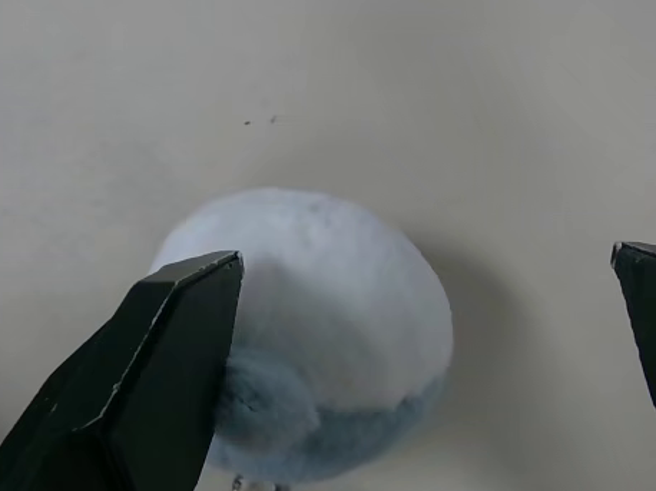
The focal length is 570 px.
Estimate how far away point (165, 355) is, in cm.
6.8
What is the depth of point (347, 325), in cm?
10.8
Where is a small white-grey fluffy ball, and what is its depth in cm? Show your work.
Position in the image: (305, 335)
Endpoints: (271, 187), (353, 467)
Size in the image = √((353 − 271)² + (467 − 187)²) = 292 px
True size ≈ 5.8 cm
Depth = focal length × true size ÷ size in the image = 570 × 5.8 ÷ 292 = 11.3 cm
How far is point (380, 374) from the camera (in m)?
0.109
